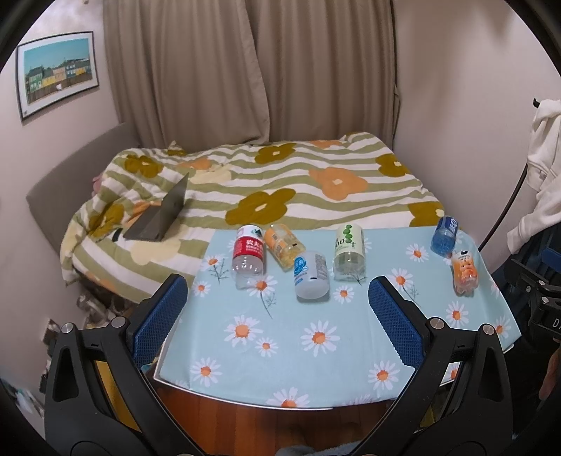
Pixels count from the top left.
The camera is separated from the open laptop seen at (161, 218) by 76.7 cm.
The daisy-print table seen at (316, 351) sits 30.1 cm from the camera.
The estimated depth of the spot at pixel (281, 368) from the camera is 28.2 cm.
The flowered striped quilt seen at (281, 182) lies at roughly 102.7 cm from the camera.
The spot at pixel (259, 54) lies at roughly 115.5 cm from the camera.
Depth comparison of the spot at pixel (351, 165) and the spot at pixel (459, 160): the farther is the spot at pixel (351, 165).
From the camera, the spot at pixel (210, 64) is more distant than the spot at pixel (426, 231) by 69.7 cm.
